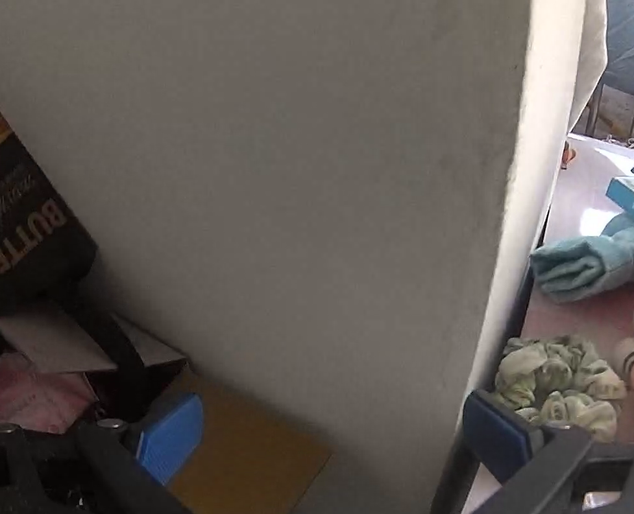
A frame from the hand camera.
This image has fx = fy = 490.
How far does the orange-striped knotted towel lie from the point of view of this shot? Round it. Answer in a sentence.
This photo doesn't show any orange-striped knotted towel.
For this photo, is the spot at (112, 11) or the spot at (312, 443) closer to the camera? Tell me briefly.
The spot at (112, 11), I think.
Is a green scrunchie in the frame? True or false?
True.
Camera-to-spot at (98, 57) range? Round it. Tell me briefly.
22 centimeters or so.
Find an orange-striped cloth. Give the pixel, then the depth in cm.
I can't see the orange-striped cloth here.
